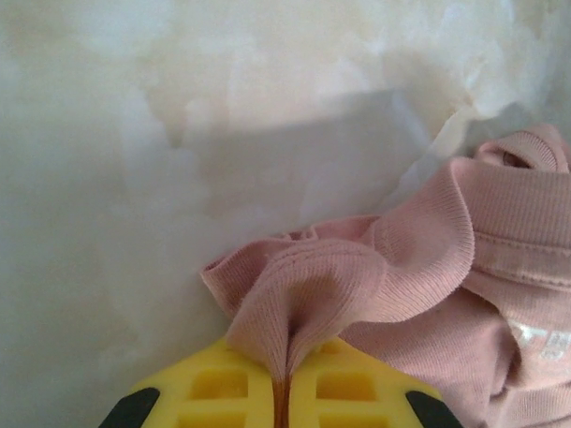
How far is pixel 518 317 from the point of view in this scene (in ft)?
0.319

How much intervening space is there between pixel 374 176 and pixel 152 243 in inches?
2.84

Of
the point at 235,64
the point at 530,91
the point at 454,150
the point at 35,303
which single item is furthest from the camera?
the point at 530,91

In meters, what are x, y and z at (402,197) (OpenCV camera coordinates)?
(0.041, -0.006, 0.128)

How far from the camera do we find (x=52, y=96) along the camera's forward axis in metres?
0.067

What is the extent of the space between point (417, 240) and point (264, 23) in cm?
6.5

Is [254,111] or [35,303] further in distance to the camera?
[254,111]

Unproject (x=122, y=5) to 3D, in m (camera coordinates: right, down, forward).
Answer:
(-0.033, -0.042, 0.072)

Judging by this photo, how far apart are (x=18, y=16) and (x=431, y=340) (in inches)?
4.57

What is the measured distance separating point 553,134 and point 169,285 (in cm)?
16.6

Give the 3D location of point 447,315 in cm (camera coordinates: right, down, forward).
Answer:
(4.5, 2.8, 10.2)

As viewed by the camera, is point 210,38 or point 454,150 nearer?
point 210,38

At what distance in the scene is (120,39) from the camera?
73 millimetres

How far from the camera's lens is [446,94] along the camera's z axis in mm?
138

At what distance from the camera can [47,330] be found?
0.069m

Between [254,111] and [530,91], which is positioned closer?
[254,111]

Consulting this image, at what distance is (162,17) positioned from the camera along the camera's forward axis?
0.077 m

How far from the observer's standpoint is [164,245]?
8.1cm

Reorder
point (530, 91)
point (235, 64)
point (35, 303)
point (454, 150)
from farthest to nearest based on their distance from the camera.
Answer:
point (530, 91), point (454, 150), point (235, 64), point (35, 303)

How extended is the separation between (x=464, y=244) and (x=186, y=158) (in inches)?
2.55

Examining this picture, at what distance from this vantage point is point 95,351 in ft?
0.244

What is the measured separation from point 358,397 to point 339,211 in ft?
0.176

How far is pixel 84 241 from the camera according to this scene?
0.072 meters
